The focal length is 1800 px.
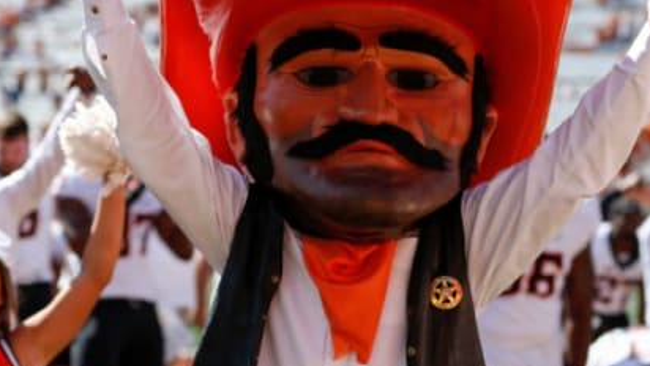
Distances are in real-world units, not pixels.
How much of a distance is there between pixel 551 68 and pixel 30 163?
11.2 ft

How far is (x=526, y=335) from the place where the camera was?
22.5 ft

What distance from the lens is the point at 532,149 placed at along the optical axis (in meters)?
3.74

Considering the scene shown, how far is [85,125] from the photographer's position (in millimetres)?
4229

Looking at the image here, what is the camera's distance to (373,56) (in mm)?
3497

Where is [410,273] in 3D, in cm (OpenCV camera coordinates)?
(17, 17, 347)

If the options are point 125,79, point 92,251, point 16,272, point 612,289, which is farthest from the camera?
point 612,289

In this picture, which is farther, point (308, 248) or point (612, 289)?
point (612, 289)

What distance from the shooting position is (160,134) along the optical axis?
134 inches

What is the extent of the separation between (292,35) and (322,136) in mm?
236

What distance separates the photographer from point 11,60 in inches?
1203

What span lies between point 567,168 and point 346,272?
1.52 feet

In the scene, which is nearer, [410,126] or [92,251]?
[410,126]

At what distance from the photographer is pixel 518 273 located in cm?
359

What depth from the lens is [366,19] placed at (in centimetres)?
351

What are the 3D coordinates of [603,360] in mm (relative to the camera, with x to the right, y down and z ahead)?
(1266, 807, 8189)

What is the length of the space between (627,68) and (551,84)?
0.42m

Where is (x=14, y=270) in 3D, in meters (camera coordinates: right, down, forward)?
(-1.36, 0.38, 7.92)

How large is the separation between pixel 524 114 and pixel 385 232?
18.1 inches

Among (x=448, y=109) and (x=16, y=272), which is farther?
(x=16, y=272)

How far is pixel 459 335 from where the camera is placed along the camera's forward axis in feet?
11.2

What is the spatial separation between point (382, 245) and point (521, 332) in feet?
11.4

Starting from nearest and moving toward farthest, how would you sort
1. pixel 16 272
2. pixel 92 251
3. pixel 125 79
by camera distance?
pixel 125 79
pixel 92 251
pixel 16 272
